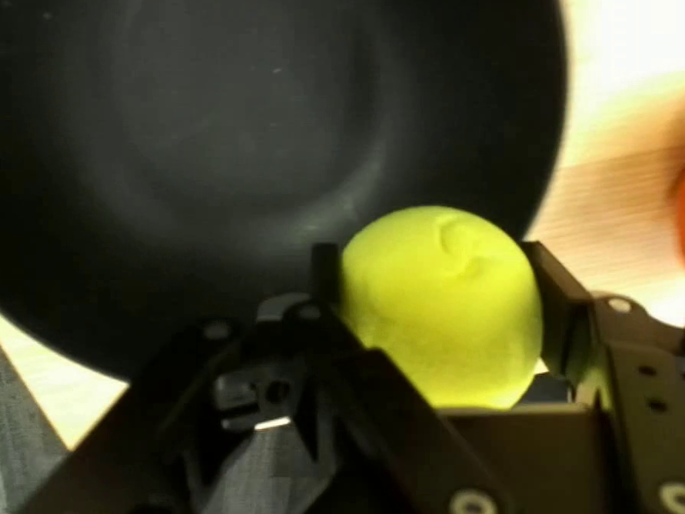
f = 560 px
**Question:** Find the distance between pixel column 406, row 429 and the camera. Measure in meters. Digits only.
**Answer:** 0.079

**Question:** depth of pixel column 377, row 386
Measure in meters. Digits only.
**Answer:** 0.088

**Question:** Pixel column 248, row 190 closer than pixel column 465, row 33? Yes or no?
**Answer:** No

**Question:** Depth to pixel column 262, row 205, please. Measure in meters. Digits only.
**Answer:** 0.209

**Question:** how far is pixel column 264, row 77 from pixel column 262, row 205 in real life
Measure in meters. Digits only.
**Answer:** 0.046

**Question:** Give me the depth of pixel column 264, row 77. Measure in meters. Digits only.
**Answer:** 0.188

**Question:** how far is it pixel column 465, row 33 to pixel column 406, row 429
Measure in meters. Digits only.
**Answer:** 0.135

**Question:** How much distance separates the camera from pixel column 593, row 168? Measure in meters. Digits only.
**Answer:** 0.215

